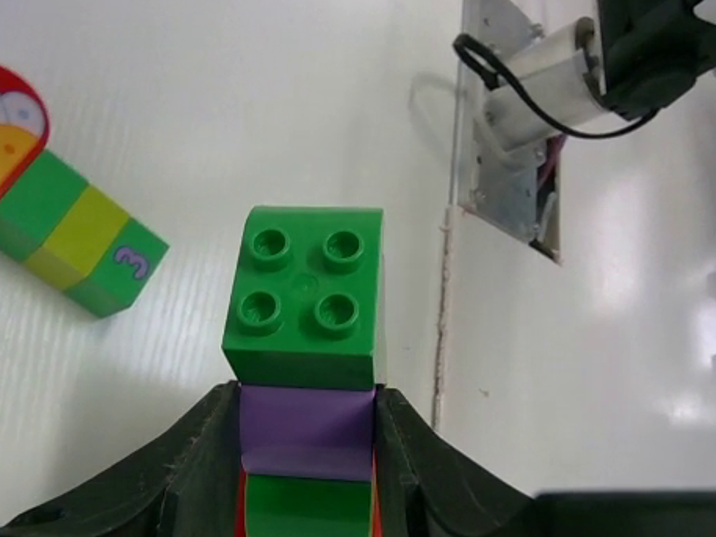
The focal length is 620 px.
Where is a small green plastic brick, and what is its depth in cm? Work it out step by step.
Location: (50, 185)
Edges: (0, 248), (66, 165)
Span in pixels = sqrt((66 - 0)**2 + (248 - 165)**2) = 106 px
Real span ~ 4.0 cm
Depth = focal length * real span / span in pixels = 620 * 4.0 / 106 = 23.4 cm
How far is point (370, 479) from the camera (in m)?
0.15
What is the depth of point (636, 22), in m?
0.34
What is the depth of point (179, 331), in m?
0.28
